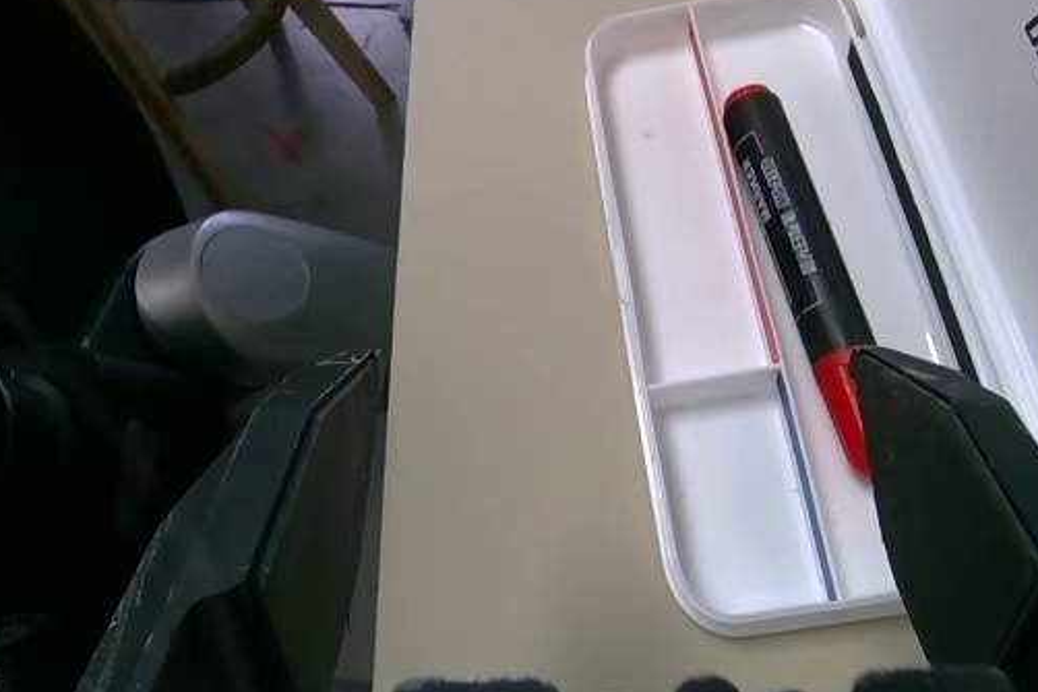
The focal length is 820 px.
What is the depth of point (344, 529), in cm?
10.3
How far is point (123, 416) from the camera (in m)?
0.348
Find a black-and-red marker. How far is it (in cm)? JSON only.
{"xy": [830, 323], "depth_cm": 21.4}
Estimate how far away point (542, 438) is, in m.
0.230
